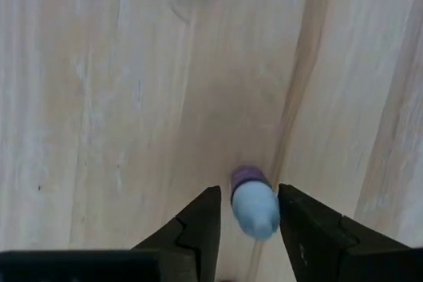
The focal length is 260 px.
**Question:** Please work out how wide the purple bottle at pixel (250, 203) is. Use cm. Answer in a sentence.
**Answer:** To fit around the purple bottle at pixel (250, 203), the fingers should spread 1.7 cm.

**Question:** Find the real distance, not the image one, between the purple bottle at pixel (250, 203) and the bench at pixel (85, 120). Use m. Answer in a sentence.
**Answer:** The straight-line distance between the purple bottle at pixel (250, 203) and the bench at pixel (85, 120) is 0.087 m.

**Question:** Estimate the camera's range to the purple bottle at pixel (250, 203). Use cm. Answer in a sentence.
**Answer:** Measured from the camera, the purple bottle at pixel (250, 203) is 9.4 cm away.

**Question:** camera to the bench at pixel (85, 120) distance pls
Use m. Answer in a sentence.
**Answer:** The depth of the bench at pixel (85, 120) is 0.122 m.

